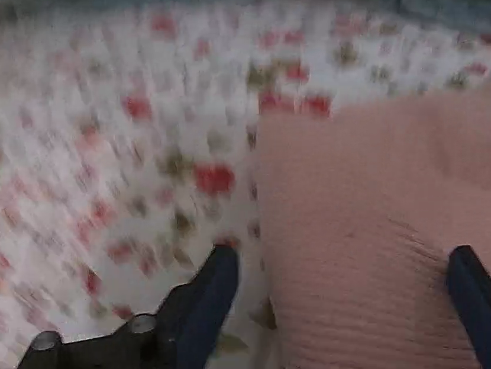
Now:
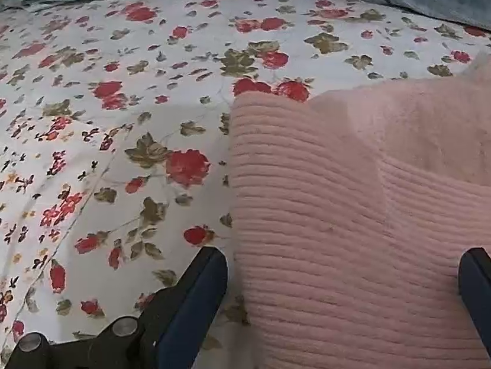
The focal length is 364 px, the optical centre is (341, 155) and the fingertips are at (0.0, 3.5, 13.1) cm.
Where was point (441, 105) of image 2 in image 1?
[456, 118]
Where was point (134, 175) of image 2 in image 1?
[164, 186]
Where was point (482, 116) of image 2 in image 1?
out of view
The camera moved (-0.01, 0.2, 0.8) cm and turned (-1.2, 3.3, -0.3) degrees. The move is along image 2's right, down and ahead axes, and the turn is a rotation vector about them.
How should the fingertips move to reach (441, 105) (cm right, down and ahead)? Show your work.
In image 1: (456, 118)
Lens distortion: small
With the camera's turn undone = (456, 118) rotated by (1.2, -3.3, 0.3) degrees = (434, 111)
Disparity in x = 434 - 441 = -7 px, too small to triangulate
Depth by eye: about 16.3 cm
Right of the camera = (x - centre x) * depth / focal length = (441 - 341) * 16.3 / 364 = 4.5 cm
Down from the camera = (y - centre y) * depth / focal length = (105 - 155) * 16.3 / 364 = -2.2 cm
From the fingertips = (right, down, depth) - fingertips = (4.5, -2.2, 16.3) - (0.0, 3.5, 13.1) = (4.5, -5.7, 3.2) cm
Would closing now pinch that exact spot? no
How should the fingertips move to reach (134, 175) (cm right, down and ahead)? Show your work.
In image 1: (164, 186)
Lens distortion: too large to triangulate
Depth by eye: about 13.7 cm
Right of the camera: about -8.8 cm
Down from the camera: about 0.9 cm
From the fingertips = (right, down, depth) - fingertips = (-8.8, 0.9, 13.7) - (0.0, 3.5, 13.1) = (-8.8, -2.6, 0.6) cm
Would closing now pinch that exact spot? no
